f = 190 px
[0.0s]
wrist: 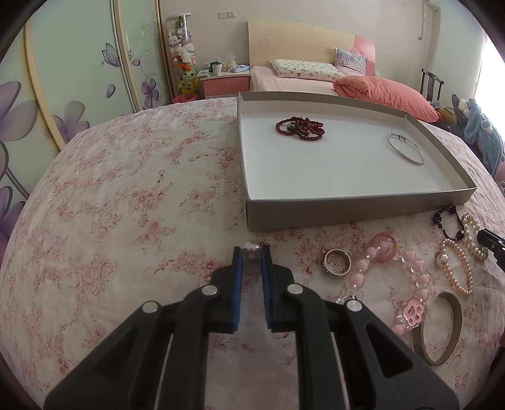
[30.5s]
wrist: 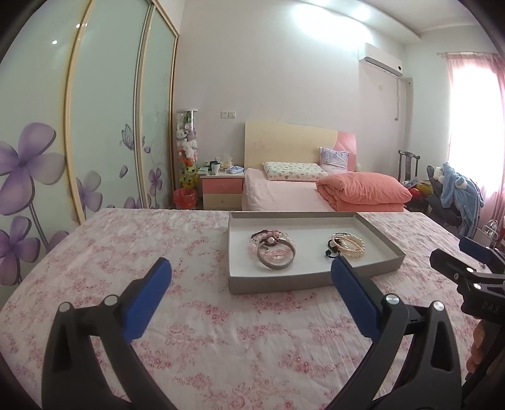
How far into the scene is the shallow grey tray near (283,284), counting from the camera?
The shallow grey tray near (283,284) sits about 10.0 in away.
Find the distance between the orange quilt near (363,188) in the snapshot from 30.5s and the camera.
It's 47.4 in away.
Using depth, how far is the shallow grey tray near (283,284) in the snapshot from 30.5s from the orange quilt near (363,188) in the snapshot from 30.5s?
About 48.3 in.
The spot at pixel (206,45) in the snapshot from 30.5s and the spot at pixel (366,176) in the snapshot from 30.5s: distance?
90.5 in
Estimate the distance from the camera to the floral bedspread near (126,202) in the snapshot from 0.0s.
It's 6.4 in away.
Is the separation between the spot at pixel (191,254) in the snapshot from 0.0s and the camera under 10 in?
yes
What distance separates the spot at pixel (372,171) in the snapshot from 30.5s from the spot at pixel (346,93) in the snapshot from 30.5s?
Just about 49.1 in.
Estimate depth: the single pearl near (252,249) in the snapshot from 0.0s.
Somewhere near 4.9 in.
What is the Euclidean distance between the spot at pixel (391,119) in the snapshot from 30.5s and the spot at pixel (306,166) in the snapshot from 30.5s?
Close to 72.0 in.
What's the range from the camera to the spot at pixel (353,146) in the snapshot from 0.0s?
It's roughly 8.4 in from the lens.
